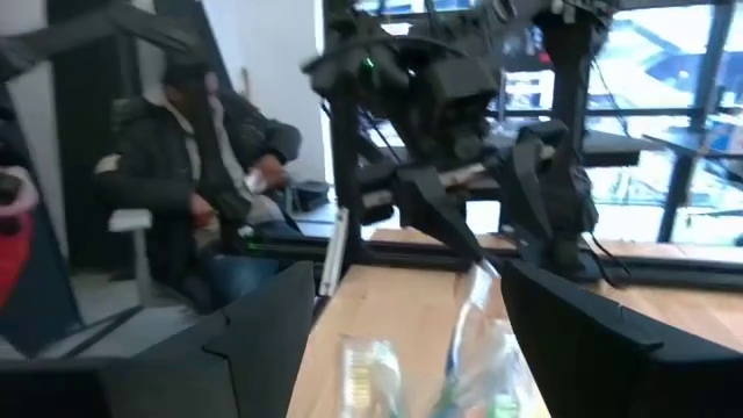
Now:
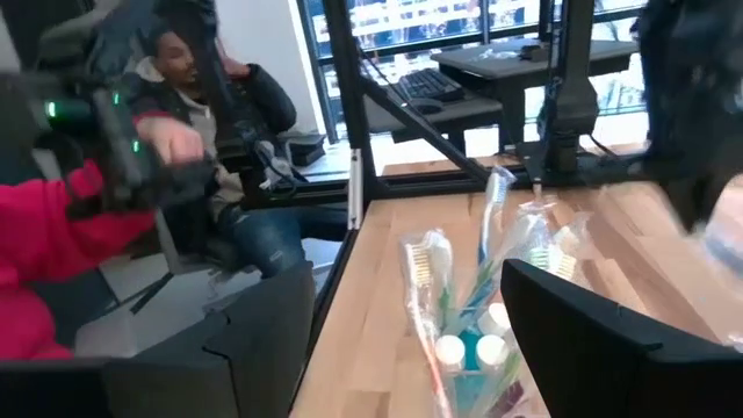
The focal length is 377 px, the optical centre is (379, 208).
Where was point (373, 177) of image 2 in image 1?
[357, 240]
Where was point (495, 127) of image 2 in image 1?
[496, 203]
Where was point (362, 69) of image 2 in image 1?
[361, 127]
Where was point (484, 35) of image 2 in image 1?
[500, 112]
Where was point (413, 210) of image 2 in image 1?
[394, 284]
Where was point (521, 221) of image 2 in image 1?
[497, 339]
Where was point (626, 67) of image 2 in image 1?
[634, 163]
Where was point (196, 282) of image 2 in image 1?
[164, 319]
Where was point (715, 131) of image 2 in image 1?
moved
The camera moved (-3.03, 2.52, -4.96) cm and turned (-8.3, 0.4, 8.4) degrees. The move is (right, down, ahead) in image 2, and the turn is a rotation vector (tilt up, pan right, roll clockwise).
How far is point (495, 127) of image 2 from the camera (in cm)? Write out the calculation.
In image 1: (496, 203)
Lens distortion: small
Corrected for the turn = (496, 203) rotated by (8.3, -0.4, -8.4) degrees = (489, 131)
Parallax in x = 489 - 495 = -6 px, too small to triangulate
Estimated depth ≈ 101.8 cm
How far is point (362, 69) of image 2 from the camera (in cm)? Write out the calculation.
In image 1: (361, 127)
Lens distortion: small
Corrected for the turn = (361, 127) rotated by (8.3, -0.4, -8.4) degrees = (341, 72)
Parallax in x = 341 - 362 = -21 px
Pixels from centre = 341 - 379 = -38 px
Depth = (focal length × move right - pixels from centre × move ahead) / parallax = (377 × (-3.03) - (-38) × (-4.96)) / (-21) = (-1142.31 - 188.48) / (-21) = -1330.79 / (-21) = 63.4 cm
